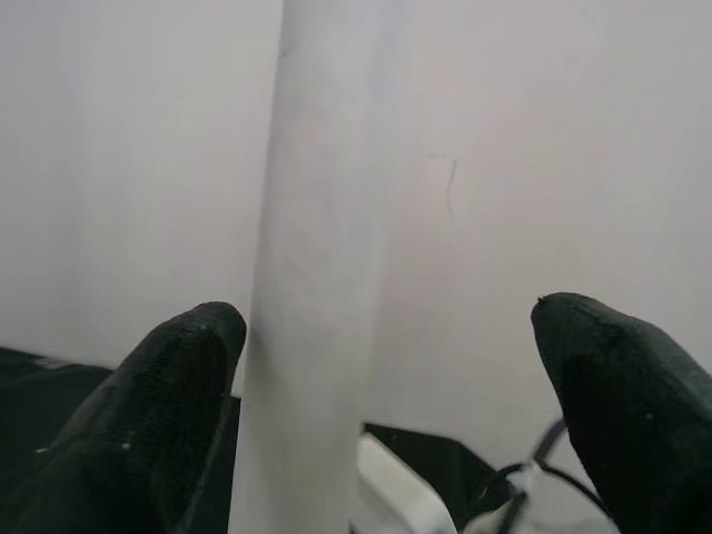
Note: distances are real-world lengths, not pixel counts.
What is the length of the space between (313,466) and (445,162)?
494 mm

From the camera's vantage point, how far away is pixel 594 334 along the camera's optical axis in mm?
77

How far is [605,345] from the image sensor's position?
0.243 feet

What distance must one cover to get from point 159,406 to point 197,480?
0.016 metres

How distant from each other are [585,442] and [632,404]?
0.44 inches

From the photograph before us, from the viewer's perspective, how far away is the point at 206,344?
0.260 ft

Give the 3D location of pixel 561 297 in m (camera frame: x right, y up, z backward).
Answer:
(0.042, -0.006, -0.089)

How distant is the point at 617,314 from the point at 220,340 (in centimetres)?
7.3

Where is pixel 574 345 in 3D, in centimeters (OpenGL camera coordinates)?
(4.1, -1.4, -8.1)

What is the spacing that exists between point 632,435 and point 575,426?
0.011 metres

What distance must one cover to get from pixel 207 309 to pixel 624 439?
76 mm

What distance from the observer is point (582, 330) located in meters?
0.080

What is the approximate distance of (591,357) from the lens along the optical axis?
3.00 inches

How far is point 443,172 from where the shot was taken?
547mm

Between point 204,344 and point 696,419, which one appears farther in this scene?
point 204,344

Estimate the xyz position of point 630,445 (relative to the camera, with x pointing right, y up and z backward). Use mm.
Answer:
(41, -26, -66)

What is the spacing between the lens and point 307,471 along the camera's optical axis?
0.327 ft

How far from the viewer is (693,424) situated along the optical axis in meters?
0.058

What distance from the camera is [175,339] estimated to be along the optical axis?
75 millimetres
